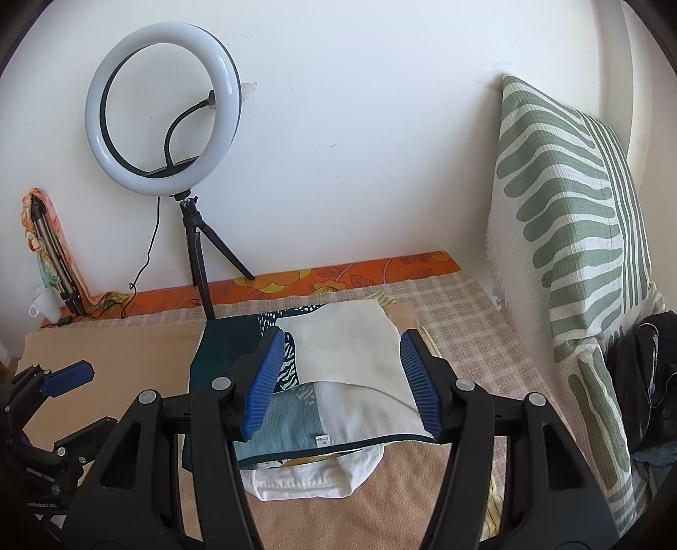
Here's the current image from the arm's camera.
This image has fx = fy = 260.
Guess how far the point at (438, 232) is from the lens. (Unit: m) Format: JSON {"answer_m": 0.532}
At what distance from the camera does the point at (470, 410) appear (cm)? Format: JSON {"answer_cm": 6.2}
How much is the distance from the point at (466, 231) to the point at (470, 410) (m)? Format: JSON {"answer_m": 0.556}
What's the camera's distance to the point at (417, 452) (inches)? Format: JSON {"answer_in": 8.8}
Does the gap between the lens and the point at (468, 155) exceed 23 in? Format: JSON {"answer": false}
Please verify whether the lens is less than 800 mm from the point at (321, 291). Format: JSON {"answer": true}
